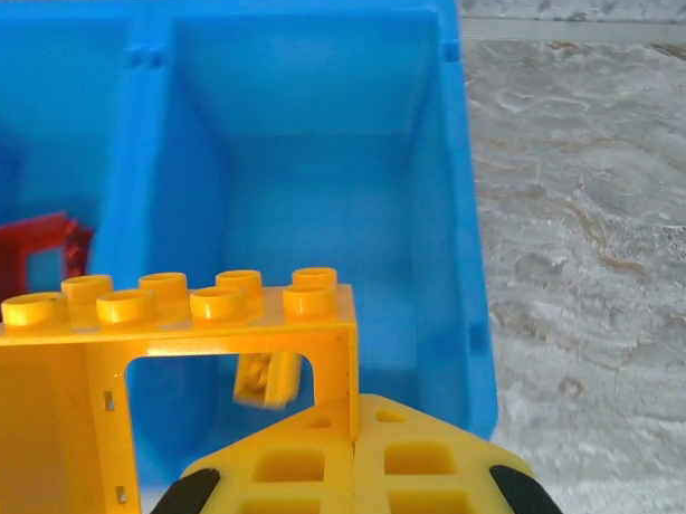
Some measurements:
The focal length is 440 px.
[request] Identify whichever of pixel column 419, row 207 and pixel column 291, row 21 lies farther from the camera.
(A) pixel column 291, row 21
(B) pixel column 419, row 207
[reply] B
[request] what is distance between pixel column 492, row 307 and pixel column 260, row 200
(A) 32.0 centimetres
(B) 9.3 centimetres
(C) 17.2 centimetres
[reply] C
[request] Say how far pixel column 545, row 89 is from pixel column 589, row 470.
(A) 26.6 centimetres
(B) 7.5 centimetres
(C) 14.1 centimetres
(D) 50.2 centimetres
[reply] A
